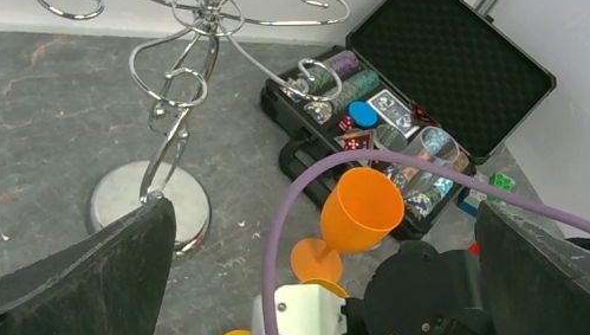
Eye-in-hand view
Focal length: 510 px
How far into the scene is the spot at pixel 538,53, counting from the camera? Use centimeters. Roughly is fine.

97 cm

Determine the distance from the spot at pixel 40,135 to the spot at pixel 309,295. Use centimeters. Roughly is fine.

47 cm

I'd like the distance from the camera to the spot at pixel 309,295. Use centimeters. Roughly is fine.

35 cm

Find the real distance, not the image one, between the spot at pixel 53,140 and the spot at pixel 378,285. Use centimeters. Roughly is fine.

52 cm

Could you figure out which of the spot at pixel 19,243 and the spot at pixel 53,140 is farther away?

the spot at pixel 53,140

